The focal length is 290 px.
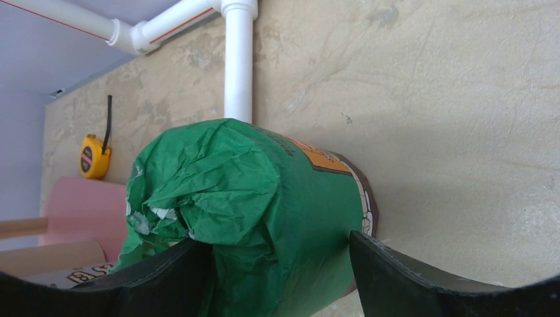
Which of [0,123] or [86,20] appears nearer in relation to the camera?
[86,20]

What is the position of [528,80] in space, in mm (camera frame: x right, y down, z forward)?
(138, -46, 161)

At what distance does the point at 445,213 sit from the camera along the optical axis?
179 mm

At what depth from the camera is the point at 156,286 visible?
7.6 centimetres

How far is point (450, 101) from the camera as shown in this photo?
182mm

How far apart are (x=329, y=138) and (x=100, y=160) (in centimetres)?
35.6

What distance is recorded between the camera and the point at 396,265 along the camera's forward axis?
0.294 feet

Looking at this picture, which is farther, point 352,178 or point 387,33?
point 387,33

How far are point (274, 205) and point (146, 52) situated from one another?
0.36 m

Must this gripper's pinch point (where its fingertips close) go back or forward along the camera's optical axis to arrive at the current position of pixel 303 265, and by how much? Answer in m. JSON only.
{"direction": "back", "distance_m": 0.042}

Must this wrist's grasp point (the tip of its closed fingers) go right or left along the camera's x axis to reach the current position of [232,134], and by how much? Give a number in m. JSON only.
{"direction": "left", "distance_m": 0.018}

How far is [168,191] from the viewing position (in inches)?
4.11

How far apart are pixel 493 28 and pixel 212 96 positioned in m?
0.24

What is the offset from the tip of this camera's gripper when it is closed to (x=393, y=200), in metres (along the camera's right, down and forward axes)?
(0.077, -0.010, 0.051)

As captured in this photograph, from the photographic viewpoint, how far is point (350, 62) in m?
0.22

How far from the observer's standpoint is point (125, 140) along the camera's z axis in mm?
404

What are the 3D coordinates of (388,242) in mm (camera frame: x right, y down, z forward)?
(72, 56, 197)

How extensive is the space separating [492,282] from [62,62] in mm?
602

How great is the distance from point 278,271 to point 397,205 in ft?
0.42

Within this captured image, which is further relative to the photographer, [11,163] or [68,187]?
[11,163]

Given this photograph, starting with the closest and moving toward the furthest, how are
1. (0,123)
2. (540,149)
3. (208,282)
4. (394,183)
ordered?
(208,282) < (540,149) < (394,183) < (0,123)

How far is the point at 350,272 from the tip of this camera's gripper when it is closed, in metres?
0.05

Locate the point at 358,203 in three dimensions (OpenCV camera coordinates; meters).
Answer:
(0.042, 0.024, 0.165)

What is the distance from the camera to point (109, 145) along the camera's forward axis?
42.9 cm

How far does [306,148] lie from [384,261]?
6.8cm

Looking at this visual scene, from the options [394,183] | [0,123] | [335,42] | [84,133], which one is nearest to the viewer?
[394,183]

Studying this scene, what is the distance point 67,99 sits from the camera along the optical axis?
53.4 cm
